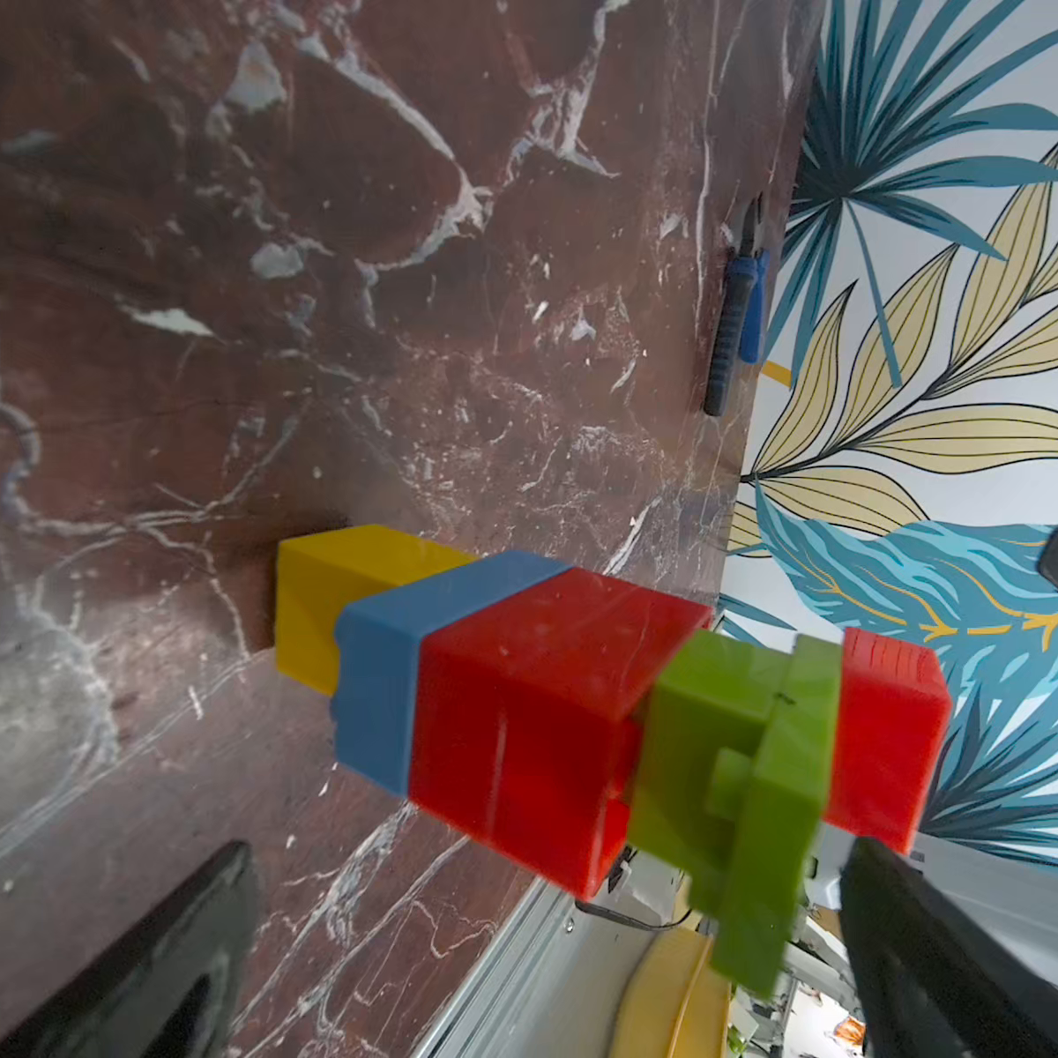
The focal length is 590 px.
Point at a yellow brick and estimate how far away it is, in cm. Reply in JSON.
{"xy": [336, 567], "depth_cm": 13.7}
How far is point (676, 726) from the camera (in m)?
0.098
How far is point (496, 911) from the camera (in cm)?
32.4
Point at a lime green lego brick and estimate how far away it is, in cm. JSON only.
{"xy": [789, 784], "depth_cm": 8.0}
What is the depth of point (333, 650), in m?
0.143
